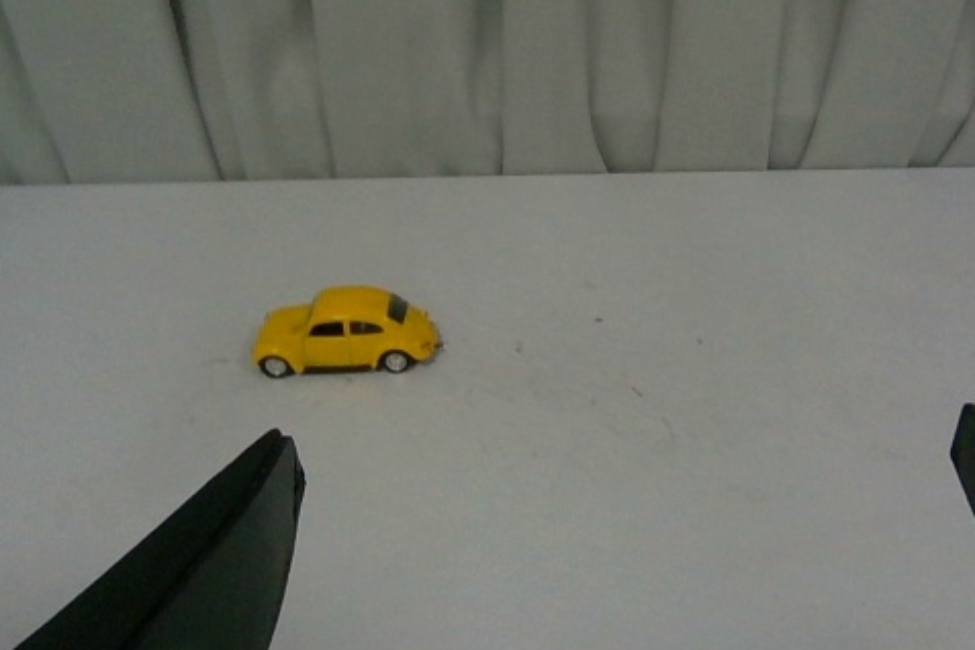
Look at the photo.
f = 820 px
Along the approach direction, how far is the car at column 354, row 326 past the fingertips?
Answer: Roughly 31.4cm.
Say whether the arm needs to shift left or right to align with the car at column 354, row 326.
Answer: Left.
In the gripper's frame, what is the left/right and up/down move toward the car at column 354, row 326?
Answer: 10.9cm to the left / 20.5cm down.
